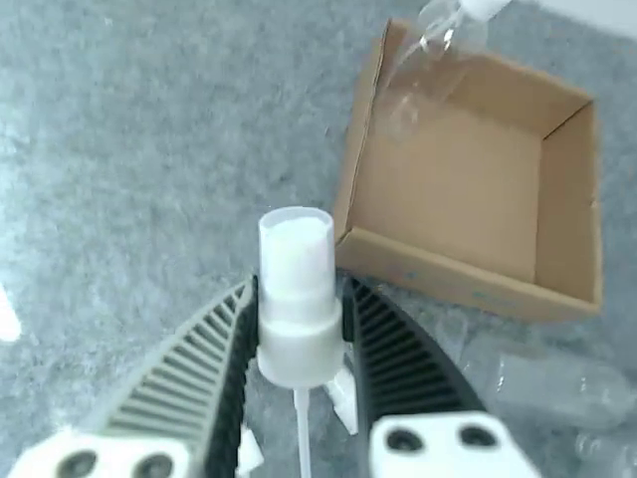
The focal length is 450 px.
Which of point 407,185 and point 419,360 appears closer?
point 419,360

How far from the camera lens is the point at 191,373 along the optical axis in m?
0.09

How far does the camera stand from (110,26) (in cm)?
31.8

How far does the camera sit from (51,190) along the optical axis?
0.887 ft

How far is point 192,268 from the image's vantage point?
0.28 meters

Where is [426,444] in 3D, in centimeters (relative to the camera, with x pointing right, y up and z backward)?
(1.8, -3.3, -7.3)

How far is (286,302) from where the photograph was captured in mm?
118

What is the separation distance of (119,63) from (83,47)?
2.7cm

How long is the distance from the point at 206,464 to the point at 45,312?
0.720ft

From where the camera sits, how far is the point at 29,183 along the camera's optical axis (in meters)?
0.27

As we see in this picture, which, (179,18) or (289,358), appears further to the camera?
(179,18)

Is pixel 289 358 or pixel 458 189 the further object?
pixel 458 189

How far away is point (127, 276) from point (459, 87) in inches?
11.48

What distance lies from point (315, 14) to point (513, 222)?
0.24 metres

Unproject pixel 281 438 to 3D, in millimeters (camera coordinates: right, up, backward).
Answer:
(-21, -115, -265)

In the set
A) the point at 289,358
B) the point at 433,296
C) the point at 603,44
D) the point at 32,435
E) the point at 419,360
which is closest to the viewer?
the point at 419,360

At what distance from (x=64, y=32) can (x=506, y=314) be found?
0.36 m

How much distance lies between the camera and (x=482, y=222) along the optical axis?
1.190 feet

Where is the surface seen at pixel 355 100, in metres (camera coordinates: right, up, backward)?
(0.030, 0.108, -0.342)

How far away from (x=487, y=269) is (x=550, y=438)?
123 mm

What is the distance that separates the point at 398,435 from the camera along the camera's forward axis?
77 millimetres

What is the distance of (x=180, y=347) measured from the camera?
101 mm

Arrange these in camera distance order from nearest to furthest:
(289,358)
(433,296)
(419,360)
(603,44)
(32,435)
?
(419,360), (289,358), (32,435), (433,296), (603,44)
